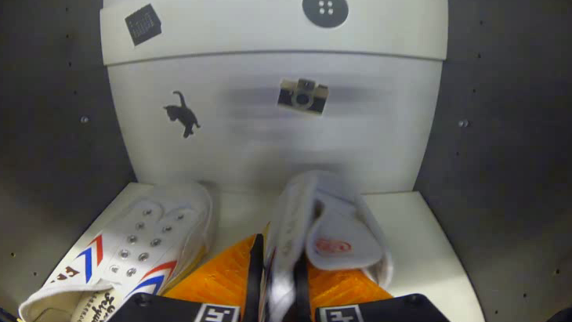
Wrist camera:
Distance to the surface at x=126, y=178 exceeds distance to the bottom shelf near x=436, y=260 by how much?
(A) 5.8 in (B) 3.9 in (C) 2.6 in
(B) 3.9 in
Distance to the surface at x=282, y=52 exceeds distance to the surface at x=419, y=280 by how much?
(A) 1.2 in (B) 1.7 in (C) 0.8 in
(B) 1.7 in
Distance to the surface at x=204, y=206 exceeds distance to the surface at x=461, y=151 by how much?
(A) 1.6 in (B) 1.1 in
(A) 1.6 in
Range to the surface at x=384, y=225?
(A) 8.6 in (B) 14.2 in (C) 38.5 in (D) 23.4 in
(A) 8.6 in
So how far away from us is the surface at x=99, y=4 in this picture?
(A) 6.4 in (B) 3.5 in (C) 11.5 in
(A) 6.4 in
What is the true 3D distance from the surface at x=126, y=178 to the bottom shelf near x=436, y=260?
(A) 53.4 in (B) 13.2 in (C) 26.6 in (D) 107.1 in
(B) 13.2 in
